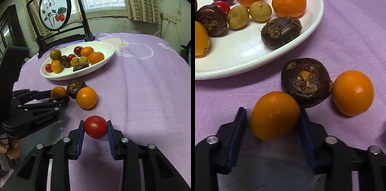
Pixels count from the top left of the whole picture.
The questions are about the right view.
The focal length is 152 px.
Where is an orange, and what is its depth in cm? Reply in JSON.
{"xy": [275, 115], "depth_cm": 9.7}
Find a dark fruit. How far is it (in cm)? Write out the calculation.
Location: (306, 82)
Endpoints: (288, 61), (323, 100)
Size in pixels = √((323 − 288)² + (100 − 61)²) = 52 px
Real size ≈ 4.4 cm
Distance from the camera = focal length × real size / size in pixels = 152 × 4.4 / 52 = 12.9 cm
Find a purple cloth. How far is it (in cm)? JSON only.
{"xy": [372, 31], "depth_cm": 17.4}
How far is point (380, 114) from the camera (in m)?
0.116
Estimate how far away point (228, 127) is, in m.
0.093
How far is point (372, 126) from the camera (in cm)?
11.1
